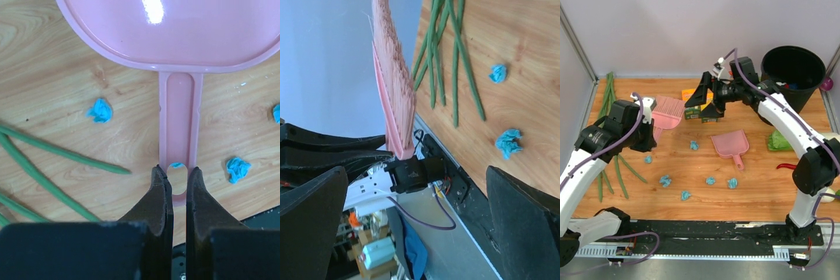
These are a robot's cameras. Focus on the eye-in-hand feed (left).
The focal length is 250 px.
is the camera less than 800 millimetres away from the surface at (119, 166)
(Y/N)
Y.
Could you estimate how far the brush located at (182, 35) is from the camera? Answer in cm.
11.0 centimetres.
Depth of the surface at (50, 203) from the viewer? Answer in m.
0.396 metres.
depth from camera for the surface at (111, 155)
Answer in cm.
38.4 centimetres.
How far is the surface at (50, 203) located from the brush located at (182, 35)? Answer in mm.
351 millimetres.
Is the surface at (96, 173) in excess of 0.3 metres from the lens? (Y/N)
Y.
